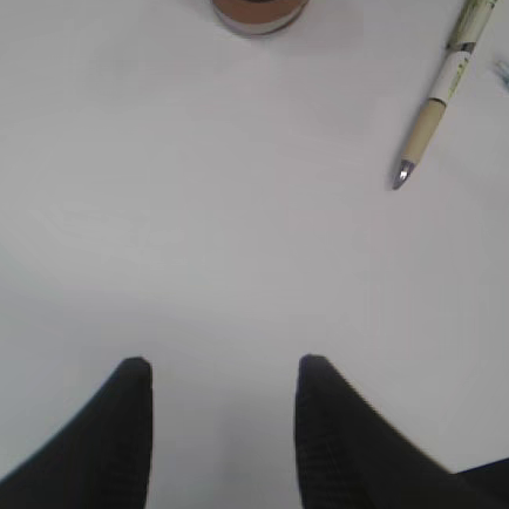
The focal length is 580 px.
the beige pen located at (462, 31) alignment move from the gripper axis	right: 13.9 cm, then up: 6.8 cm
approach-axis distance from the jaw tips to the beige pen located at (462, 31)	25.6 cm
